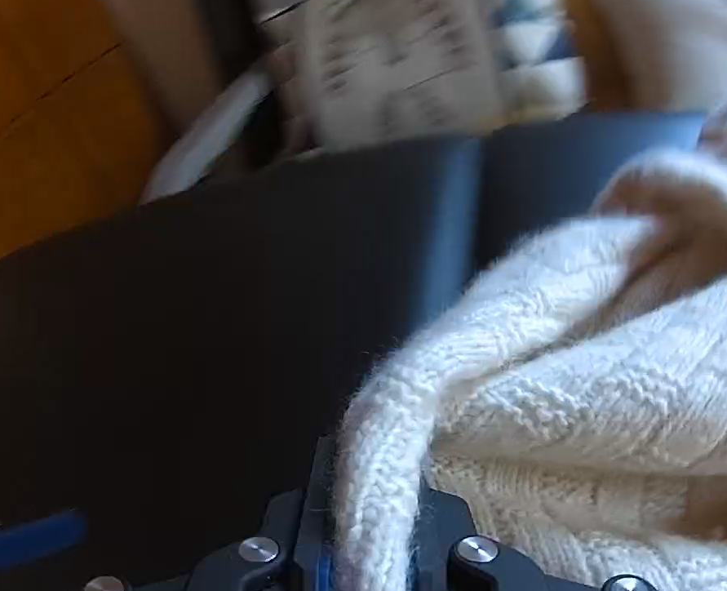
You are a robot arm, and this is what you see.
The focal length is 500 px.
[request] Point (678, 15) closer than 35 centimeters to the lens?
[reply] nope
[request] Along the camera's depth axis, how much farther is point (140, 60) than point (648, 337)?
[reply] Point (140, 60) sits deeper in the scene than point (648, 337), by 109.1 centimeters.
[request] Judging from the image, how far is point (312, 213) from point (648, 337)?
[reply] The real-world distance between point (312, 213) and point (648, 337) is approximately 32.1 centimeters.
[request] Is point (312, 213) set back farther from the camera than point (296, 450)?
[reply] yep
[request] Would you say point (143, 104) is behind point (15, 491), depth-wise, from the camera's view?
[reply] yep
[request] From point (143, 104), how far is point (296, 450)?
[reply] The Euclidean distance from point (143, 104) to point (296, 450) measures 126.3 centimeters.
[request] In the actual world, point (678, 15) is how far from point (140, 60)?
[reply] A string stretched from point (678, 15) to point (140, 60) would measure 128.3 centimeters.
